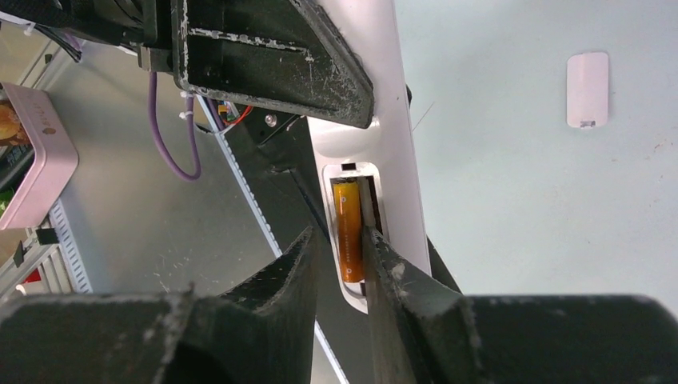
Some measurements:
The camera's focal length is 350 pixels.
From where the picture was taken, the battery seen at x=347, y=190 is about 14.1 cm away.
I need to move sideways to line up with the battery seen at x=347, y=190, and the move is 0.3 cm right.
